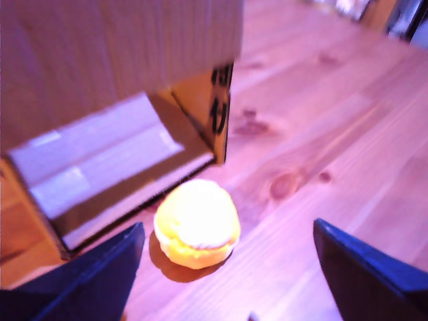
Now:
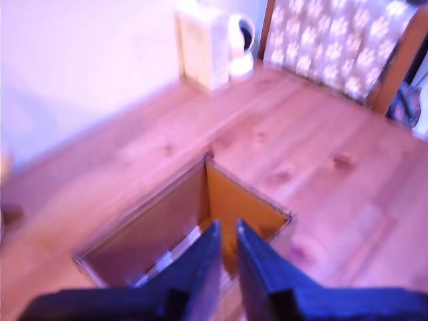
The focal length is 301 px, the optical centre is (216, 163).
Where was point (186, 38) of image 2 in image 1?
out of view
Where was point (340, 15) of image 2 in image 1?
out of view
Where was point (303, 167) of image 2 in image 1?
[280, 60]
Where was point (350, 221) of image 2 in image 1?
[331, 105]
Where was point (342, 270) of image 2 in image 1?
[317, 147]
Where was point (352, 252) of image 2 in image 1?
[331, 132]
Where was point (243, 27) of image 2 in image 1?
out of view
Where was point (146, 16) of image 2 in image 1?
out of view
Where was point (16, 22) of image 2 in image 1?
out of view
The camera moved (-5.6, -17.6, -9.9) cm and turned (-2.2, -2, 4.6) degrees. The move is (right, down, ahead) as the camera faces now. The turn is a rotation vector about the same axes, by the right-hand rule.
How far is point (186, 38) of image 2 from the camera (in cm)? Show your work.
Match in image 1: out of view, so can't triangulate
Depth by eye ≈ 62.1 cm
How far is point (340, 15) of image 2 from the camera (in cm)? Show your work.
Match in image 1: out of view, so can't triangulate
Depth by eye ≈ 60.3 cm
